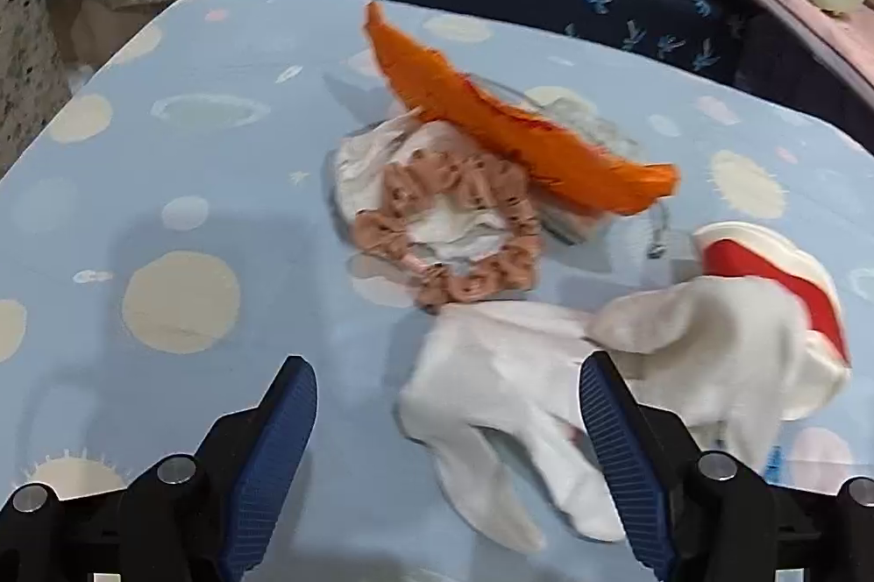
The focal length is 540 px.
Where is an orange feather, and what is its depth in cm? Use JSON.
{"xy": [505, 125], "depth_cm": 20.9}
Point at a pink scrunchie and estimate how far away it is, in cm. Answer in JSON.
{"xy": [452, 230], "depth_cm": 23.2}
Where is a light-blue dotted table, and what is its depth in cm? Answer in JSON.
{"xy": [93, 266], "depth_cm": 20.6}
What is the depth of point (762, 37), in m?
0.691
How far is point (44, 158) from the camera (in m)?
0.246
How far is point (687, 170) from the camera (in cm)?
31.4
